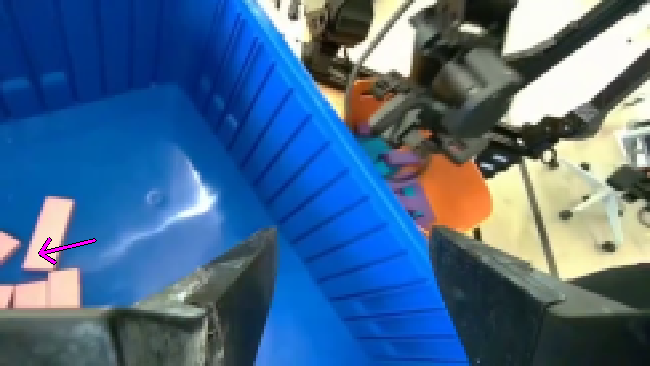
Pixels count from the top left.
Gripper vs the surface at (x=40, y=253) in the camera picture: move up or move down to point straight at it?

down

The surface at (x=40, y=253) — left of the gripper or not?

yes

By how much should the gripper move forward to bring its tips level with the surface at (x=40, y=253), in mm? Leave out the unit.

184

